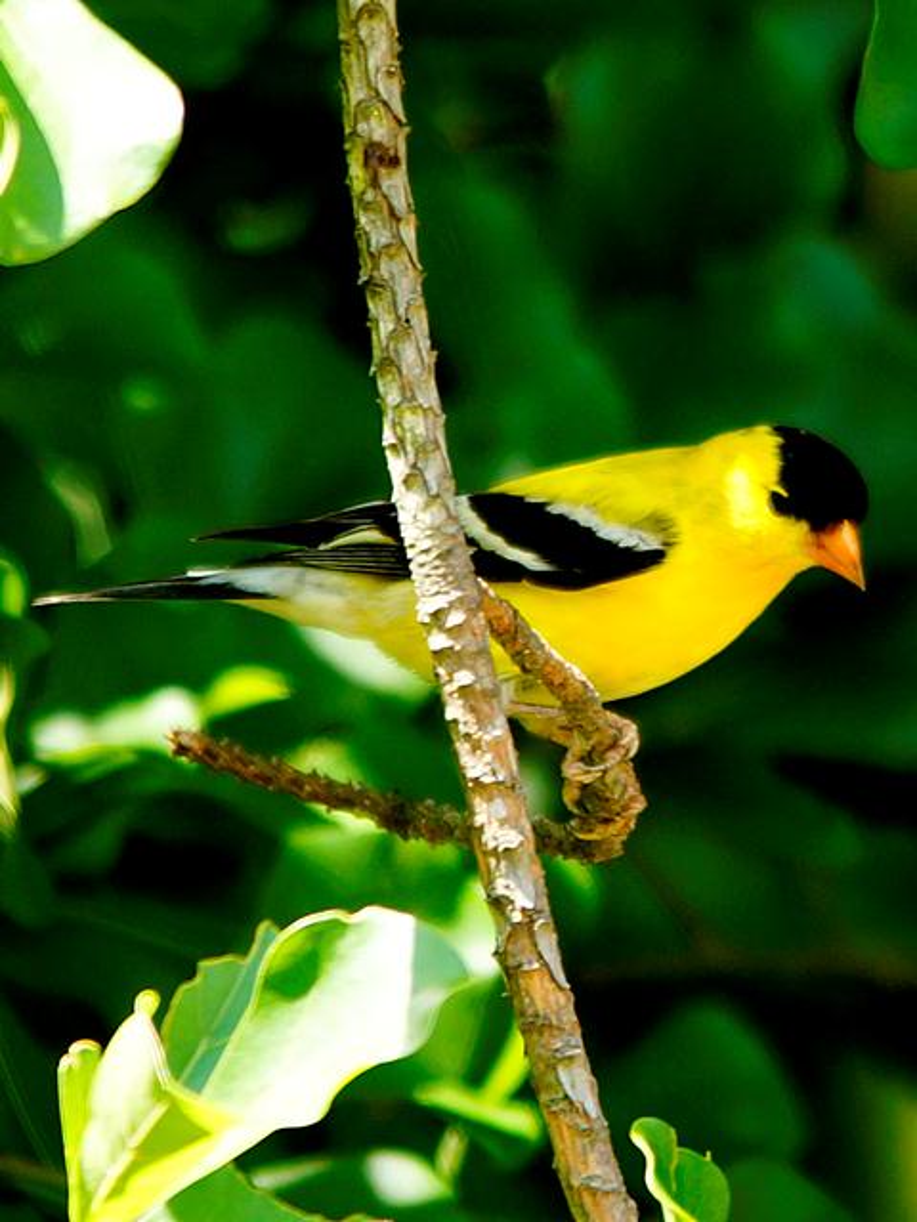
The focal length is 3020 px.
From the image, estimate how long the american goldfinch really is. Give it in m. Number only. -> 0.122
